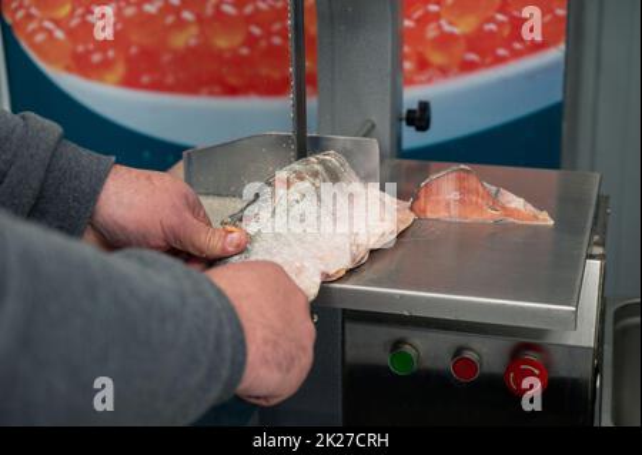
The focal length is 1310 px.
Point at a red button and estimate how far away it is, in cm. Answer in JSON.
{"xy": [525, 372], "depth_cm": 120.8}
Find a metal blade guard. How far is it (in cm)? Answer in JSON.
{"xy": [270, 160], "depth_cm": 135.1}
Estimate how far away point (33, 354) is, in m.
0.82
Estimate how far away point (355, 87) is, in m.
1.59
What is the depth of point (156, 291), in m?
0.87
